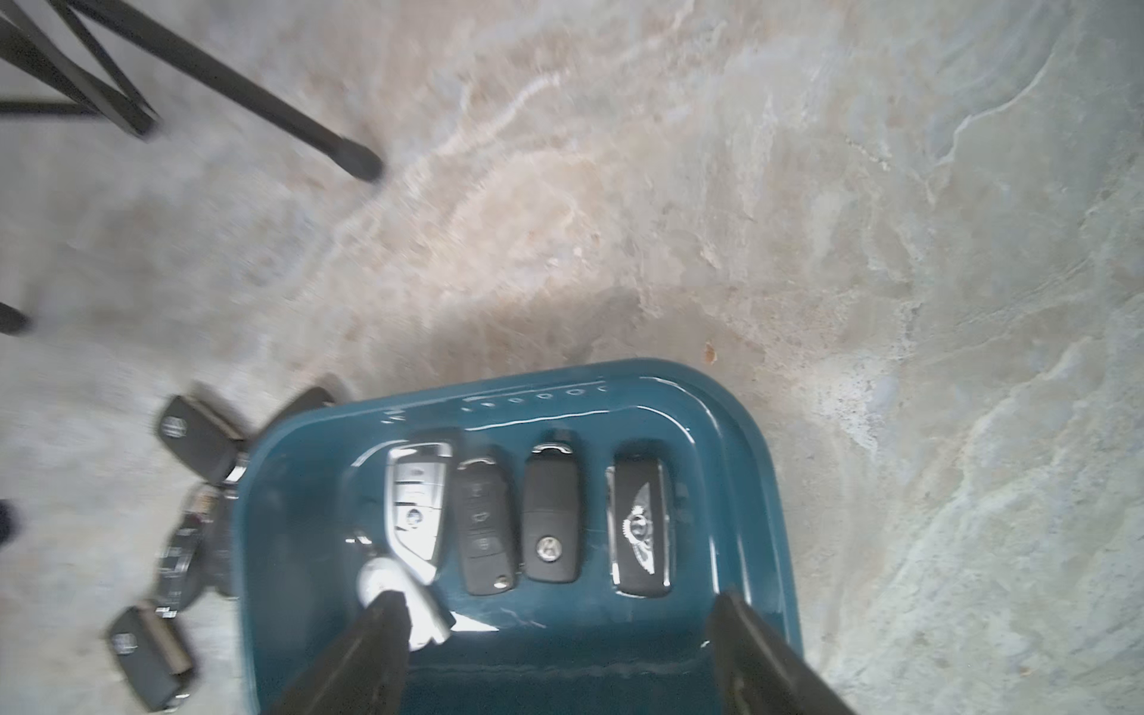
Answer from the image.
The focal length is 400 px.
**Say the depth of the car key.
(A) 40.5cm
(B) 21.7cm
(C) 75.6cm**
B

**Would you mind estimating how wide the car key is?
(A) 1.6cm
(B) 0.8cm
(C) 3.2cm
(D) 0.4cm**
C

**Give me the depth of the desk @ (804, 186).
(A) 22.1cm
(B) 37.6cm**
A

